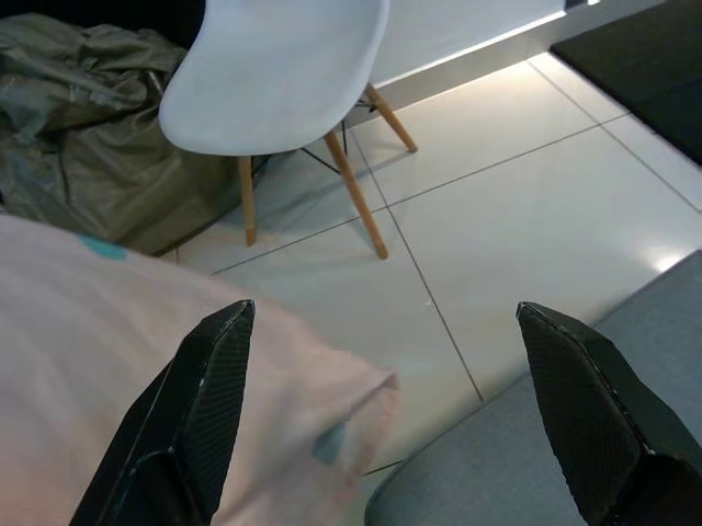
Is the glossy white tiled floor seen at (614, 164) at less than 2.2 meters from the camera? Answer yes or no.
Yes.
Relative to the camera, is point (680, 290) nearer than point (637, 434)? Answer yes or no.
No.
what's the real distance point (680, 290) to the glossy white tiled floor seen at (614, 164)
Measure in m. Leave out the unit.
0.672
At what distance from the camera does point (382, 231) appear in m? Leave out the unit.
1.020
how far away is point (240, 388) from the camera in this shot
Measure in m. Leave out the unit.
0.101
Tell me the distance between the camera and point (178, 446). Measure in m. Leave out the unit.
0.067
How far away from the viewer does point (585, 87) sit in m? Leave out the unit.
1.151
depth from camera for point (134, 147)
Measure in m. Leave out the unit.
0.926
